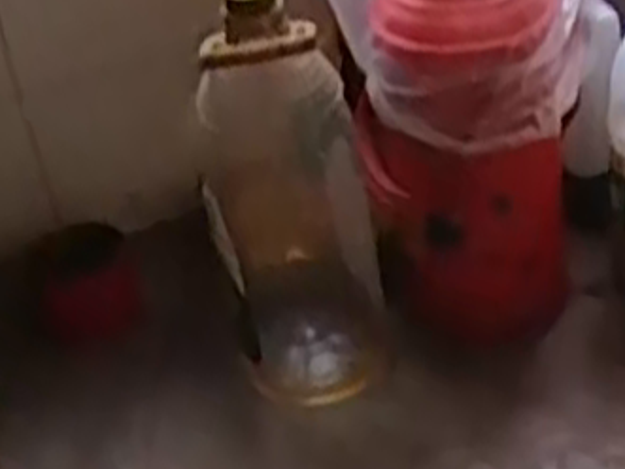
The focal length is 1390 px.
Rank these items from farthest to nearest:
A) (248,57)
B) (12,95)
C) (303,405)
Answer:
(12,95) > (303,405) > (248,57)

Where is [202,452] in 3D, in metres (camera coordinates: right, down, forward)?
(-0.089, 0.178, 1.147)

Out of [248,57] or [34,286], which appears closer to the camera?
[248,57]

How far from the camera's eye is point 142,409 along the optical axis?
1.200 metres

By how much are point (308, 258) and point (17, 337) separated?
0.266m

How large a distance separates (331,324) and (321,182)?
124mm

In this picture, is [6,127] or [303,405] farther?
[6,127]

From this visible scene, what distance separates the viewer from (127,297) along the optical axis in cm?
123.9

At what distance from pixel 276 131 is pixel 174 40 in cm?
22.1

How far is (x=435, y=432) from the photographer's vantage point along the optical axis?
113.8 cm

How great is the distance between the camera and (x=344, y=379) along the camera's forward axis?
121.7 cm

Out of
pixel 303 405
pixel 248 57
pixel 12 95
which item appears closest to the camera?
pixel 248 57

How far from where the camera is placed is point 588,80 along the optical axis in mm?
1265

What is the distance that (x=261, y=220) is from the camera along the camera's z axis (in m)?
1.256

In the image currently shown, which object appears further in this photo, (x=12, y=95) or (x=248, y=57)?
(x=12, y=95)

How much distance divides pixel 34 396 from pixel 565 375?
459 mm

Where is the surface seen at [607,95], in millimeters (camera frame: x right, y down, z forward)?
(273, -130, 1277)

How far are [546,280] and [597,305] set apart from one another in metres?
0.059

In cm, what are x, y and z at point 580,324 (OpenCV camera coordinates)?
(24.6, 8.2, 126.1)

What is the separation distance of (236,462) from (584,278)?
0.364 m

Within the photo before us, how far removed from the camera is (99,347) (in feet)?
4.012

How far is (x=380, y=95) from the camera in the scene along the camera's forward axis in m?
1.188

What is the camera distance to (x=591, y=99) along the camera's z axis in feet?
4.197
